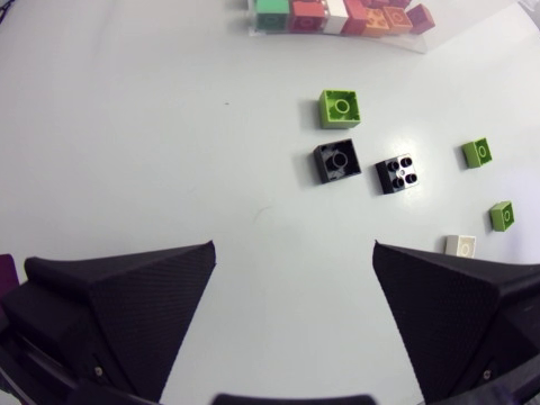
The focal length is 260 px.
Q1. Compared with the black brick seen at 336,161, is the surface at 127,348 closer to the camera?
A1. yes

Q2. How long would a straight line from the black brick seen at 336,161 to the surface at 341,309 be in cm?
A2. Around 14.0 cm, point to point.

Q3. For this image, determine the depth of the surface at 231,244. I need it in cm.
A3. Roughly 21.8 cm from the viewpoint.

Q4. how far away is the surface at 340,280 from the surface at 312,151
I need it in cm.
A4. Estimated: 12.3 cm.

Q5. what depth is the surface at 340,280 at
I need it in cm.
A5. Roughly 22.4 cm from the viewpoint.

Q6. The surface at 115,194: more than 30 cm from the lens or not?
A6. no

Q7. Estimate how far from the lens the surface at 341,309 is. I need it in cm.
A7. The depth is 22.3 cm.

